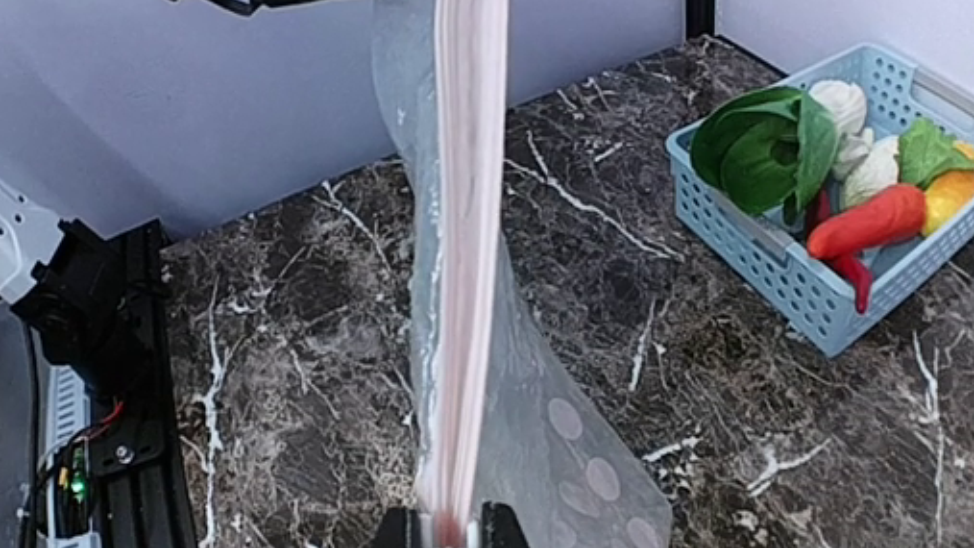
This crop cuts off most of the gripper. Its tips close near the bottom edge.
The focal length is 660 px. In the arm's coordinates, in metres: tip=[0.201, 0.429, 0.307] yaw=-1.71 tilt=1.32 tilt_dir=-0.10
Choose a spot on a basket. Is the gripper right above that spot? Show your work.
Basket: pixel (800, 285)
Going straight down, the gripper lands at: (449, 533)
Error right in the picture ≈ 0.205 m
Error up in the picture ≈ 0.238 m
Picture right, in the arm's axes = (cos(yaw), sin(yaw)) = (cos(-1.71), sin(-1.71)) = (-0.139, -0.990)
Picture up, in the arm's axes = (-sin(yaw), cos(yaw)) = (0.990, -0.139)
Move = error right · picture right + error up · picture up = 0.205 · (-0.139, -0.990) + 0.238 · (0.990, -0.139) = (0.207, -0.236) m
Target = tip + move = (0.201, 0.429) + (0.207, -0.236) = (0.408, 0.193) m
Distance to move = √(0.207² + (-0.236)²) = 0.314 m
Lined up (within 0.02 m)? 0.314 ≥ 0.02, so no
